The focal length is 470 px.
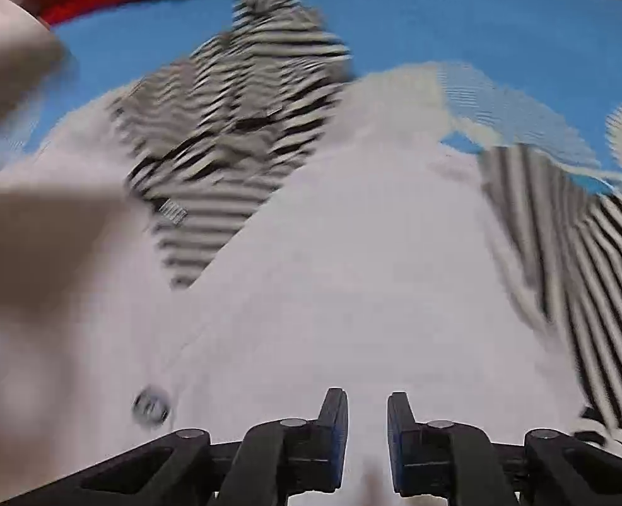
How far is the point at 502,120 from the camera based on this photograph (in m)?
0.433

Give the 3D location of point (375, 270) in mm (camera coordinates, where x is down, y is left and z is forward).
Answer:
(12, -44, 322)

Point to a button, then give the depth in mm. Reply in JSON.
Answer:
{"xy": [151, 405], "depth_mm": 267}

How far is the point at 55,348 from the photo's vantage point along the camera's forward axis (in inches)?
11.58

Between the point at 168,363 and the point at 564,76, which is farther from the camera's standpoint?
the point at 564,76

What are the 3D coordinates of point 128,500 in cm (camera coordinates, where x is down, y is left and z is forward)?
(3.7, 3.0, 6.2)

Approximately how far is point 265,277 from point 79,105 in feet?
1.270

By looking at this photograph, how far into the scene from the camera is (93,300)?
1.050ft

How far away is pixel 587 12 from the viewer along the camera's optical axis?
650mm

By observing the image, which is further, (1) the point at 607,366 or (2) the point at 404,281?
(2) the point at 404,281

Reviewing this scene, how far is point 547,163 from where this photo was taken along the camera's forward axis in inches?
13.54

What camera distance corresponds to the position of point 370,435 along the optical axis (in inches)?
9.62

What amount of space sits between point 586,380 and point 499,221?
14.3 centimetres

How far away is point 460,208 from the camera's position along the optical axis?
0.355 m

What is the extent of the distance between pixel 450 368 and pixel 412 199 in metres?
0.148

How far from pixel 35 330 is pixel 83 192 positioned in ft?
0.468

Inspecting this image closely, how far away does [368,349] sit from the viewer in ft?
0.927

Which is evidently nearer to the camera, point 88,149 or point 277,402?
point 277,402
